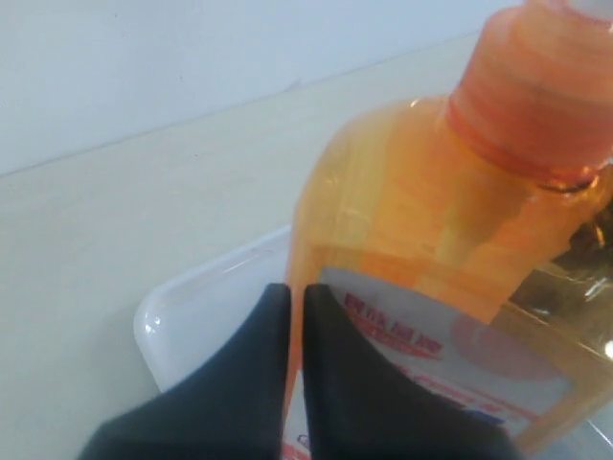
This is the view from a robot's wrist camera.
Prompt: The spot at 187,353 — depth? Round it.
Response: 0.32 m

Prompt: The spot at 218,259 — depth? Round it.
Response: 0.37 m

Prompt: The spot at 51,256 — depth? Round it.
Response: 0.37 m

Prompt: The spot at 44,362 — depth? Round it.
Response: 0.31 m

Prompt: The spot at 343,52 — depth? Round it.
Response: 0.58 m

